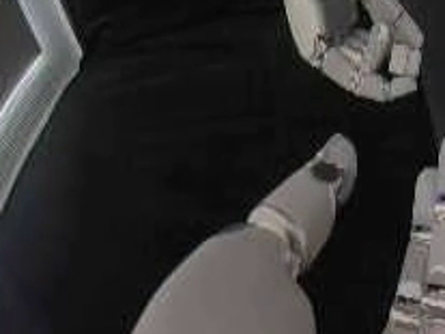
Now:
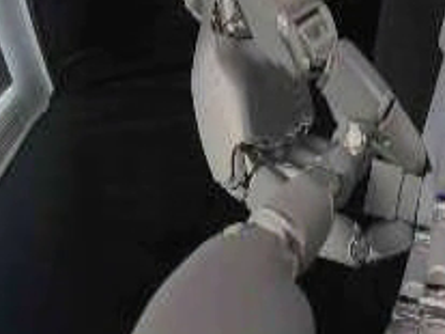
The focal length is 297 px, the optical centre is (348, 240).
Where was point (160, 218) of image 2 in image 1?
[195, 162]
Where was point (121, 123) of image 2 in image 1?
[152, 77]
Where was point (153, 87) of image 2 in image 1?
[182, 39]
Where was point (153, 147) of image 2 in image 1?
[186, 96]
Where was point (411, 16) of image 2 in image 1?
out of view
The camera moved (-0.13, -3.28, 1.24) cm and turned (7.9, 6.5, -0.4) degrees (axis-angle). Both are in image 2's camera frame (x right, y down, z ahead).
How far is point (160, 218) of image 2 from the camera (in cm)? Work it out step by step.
In image 1: (195, 162)
Lens distortion: too large to triangulate
Depth: about 79.1 cm
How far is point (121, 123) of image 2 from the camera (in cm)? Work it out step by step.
In image 1: (152, 77)
Lens distortion: too large to triangulate
Depth: about 100.8 cm
